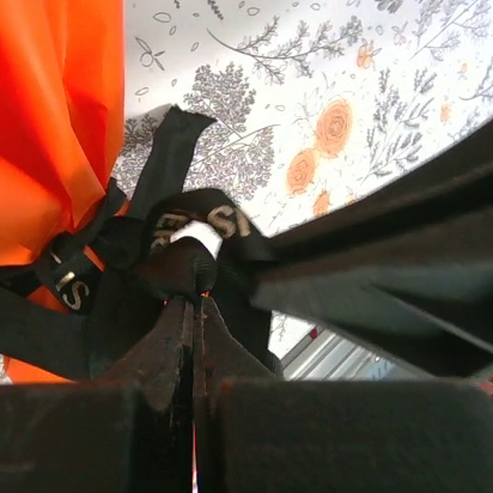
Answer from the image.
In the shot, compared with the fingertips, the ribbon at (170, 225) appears higher.
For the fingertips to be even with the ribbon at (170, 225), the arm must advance 2 centimetres.
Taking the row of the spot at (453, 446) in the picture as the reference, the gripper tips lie above it.
